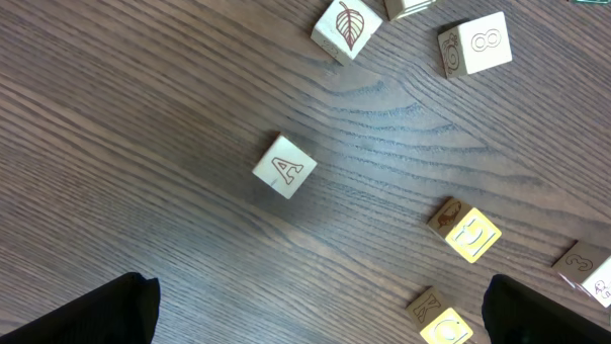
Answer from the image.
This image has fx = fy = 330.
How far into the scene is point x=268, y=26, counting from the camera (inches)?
roughly 8.7 inches
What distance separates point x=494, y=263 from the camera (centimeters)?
roughly 25.9 centimeters
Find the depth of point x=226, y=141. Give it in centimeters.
roughly 23.2 centimeters
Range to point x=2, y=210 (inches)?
roughly 9.1 inches
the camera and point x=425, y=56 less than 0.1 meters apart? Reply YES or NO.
NO
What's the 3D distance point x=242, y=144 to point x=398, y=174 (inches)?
roughly 4.5 inches
